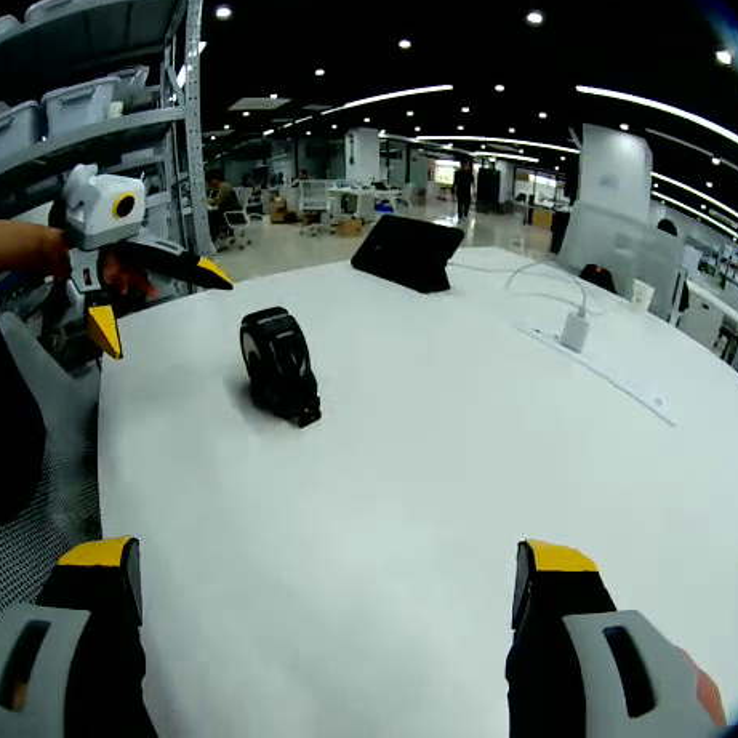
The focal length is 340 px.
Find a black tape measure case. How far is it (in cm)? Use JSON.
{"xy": [272, 344], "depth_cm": 28.1}
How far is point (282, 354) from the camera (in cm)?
28.4
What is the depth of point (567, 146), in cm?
357.1
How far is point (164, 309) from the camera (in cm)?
55.2
